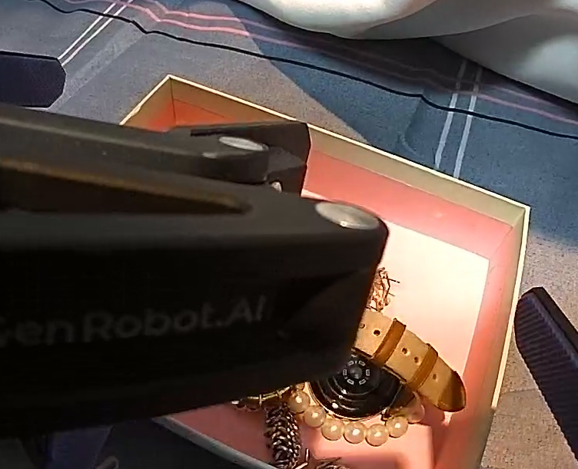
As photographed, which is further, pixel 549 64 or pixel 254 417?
pixel 549 64

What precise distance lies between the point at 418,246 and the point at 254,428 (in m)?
0.13

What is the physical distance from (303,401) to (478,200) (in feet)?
0.40

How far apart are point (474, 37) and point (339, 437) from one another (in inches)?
10.29

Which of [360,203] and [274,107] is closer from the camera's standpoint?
[360,203]

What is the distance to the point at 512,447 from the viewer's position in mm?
181

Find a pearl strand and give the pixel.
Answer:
(355, 430)

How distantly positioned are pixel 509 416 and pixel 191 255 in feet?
0.65

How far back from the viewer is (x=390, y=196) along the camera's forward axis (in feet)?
0.78

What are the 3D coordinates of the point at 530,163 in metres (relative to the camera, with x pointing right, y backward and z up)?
(0.153, -0.270, 0.041)

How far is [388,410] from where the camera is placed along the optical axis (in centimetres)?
19.5

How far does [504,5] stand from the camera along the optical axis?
0.708 ft

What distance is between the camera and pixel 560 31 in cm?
21.5

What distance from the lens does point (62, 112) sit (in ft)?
1.00

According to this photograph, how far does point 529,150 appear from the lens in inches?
10.85

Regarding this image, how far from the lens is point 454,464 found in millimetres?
159

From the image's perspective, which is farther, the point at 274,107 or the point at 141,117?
the point at 274,107

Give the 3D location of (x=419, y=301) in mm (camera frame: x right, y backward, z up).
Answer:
(64, -230, -35)

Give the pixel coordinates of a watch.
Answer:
[363, 373]
